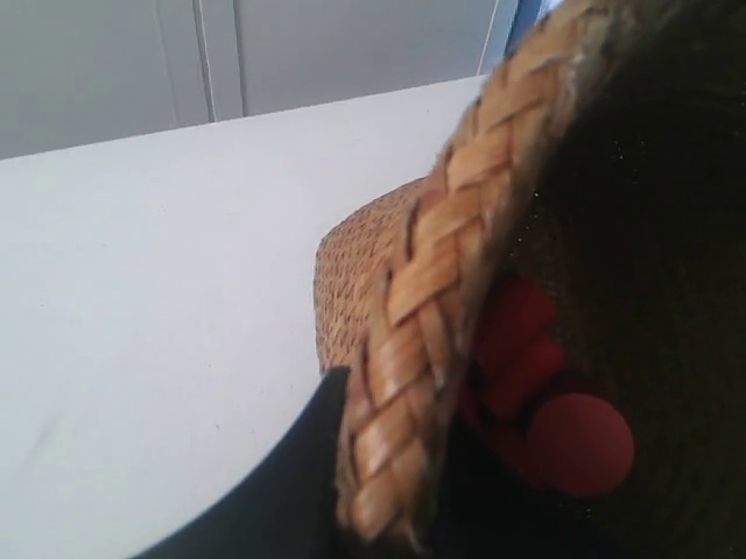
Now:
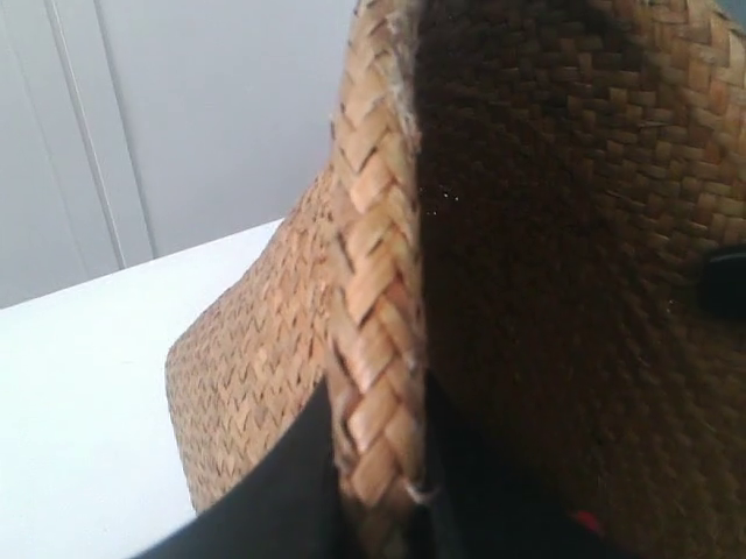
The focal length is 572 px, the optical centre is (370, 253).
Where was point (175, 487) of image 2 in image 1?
[301, 344]
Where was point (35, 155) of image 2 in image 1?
out of view
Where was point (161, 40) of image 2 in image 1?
out of view
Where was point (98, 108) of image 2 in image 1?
out of view
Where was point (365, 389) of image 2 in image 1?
moved
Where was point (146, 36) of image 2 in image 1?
out of view
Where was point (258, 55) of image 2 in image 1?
out of view
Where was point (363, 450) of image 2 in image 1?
moved
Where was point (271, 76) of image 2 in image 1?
out of view
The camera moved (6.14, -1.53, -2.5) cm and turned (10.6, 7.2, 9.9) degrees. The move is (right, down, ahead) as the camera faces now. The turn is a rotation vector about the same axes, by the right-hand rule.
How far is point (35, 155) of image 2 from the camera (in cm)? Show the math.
Match in image 1: out of view, so can't triangulate
Depth by eye ≈ 54.5 cm
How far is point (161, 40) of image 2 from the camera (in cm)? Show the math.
Match in image 1: out of view, so can't triangulate
Depth by eye ≈ 55.0 cm
